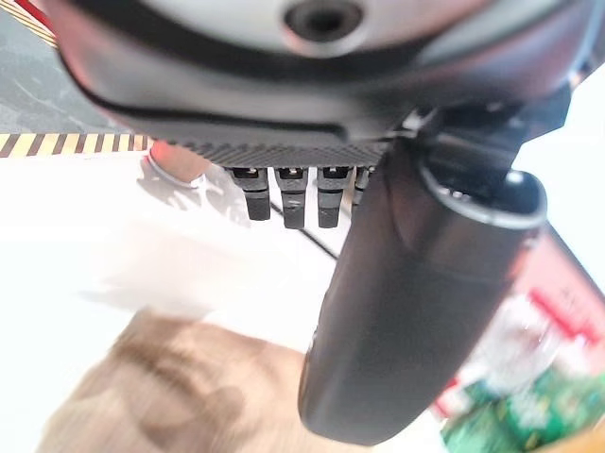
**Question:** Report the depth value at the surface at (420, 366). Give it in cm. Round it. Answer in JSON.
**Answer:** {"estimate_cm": 8}

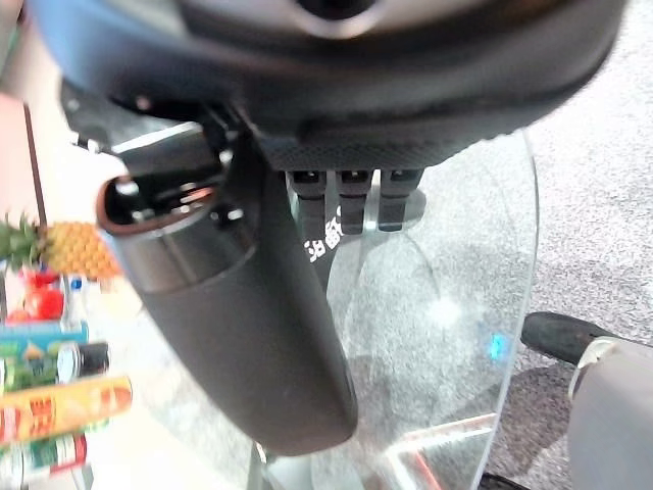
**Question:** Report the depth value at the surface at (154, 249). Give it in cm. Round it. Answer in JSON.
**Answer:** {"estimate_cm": 6}

